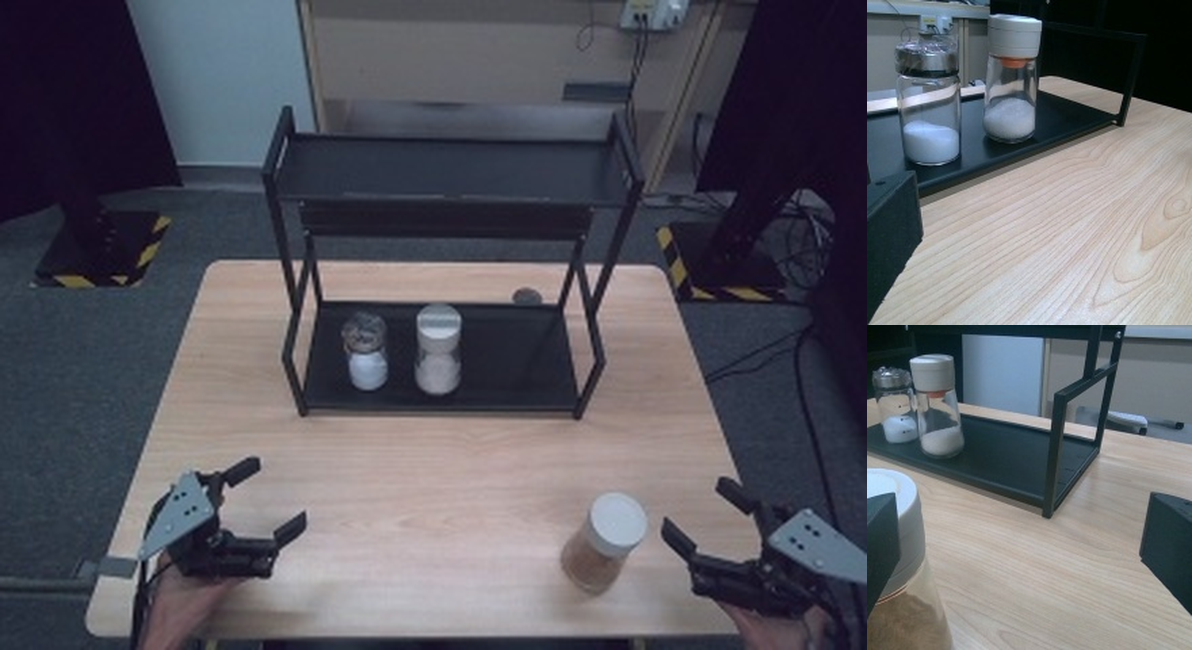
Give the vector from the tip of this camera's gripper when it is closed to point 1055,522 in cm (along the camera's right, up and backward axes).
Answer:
(3.5, -3.5, -25.0)

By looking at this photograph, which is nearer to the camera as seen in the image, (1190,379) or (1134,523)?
(1134,523)

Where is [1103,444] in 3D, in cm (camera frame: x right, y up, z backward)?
(13.8, 8.1, -58.1)

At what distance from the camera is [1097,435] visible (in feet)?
1.732

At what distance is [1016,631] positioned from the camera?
0.763 ft

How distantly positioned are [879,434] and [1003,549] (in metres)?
0.407

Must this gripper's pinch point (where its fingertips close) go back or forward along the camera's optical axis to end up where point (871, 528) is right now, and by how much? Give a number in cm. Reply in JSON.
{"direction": "back", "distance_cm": 4.0}

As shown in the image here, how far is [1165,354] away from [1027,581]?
5.396 feet

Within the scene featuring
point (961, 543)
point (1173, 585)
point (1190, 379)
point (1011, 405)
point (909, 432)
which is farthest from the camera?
point (1011, 405)

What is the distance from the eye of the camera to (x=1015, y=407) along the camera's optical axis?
199.3 centimetres

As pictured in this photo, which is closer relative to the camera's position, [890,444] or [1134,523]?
[1134,523]

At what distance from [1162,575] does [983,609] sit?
18.8 centimetres

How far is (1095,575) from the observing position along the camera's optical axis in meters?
0.291

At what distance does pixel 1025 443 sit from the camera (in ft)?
1.771

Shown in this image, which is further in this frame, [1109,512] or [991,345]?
[991,345]

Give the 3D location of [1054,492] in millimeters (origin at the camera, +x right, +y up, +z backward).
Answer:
(29, -6, -363)

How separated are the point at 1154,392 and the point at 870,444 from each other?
1.566 metres

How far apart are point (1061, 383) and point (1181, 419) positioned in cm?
70.3

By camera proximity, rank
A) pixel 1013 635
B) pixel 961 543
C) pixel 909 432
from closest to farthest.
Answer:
pixel 1013 635 → pixel 961 543 → pixel 909 432

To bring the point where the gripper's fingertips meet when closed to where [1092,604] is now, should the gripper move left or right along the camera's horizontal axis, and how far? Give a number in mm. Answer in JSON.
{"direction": "right", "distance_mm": 58}

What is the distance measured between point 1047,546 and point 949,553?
107 millimetres

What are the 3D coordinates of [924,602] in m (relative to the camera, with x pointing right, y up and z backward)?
(-0.058, -0.063, -0.156)

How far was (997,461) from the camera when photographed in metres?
0.475

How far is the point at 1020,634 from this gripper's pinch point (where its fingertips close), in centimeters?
16.1

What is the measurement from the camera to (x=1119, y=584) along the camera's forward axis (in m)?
0.283

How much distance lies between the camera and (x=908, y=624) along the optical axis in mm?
148

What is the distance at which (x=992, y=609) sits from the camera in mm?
249
